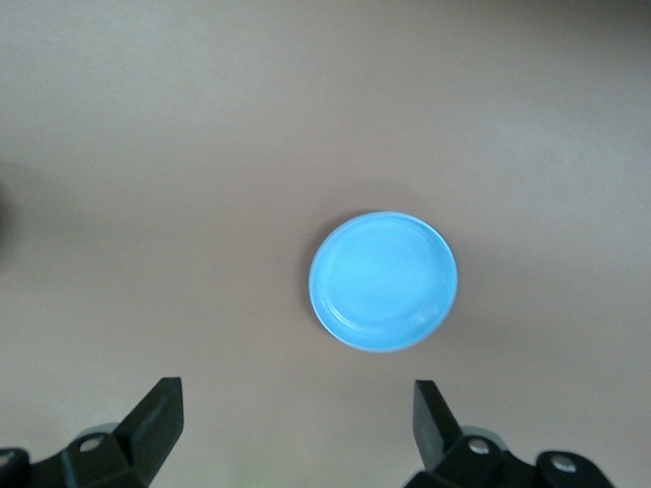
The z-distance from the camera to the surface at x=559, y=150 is 514 millimeters.
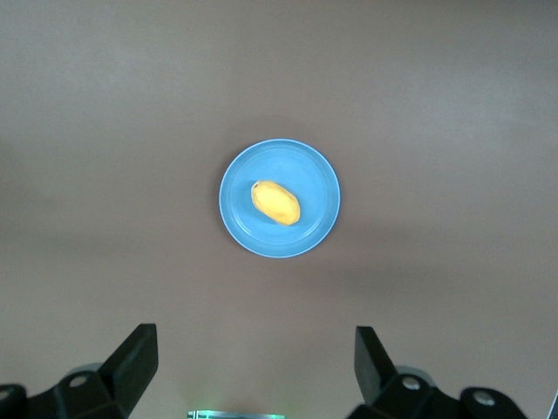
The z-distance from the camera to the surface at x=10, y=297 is 584 millimeters.
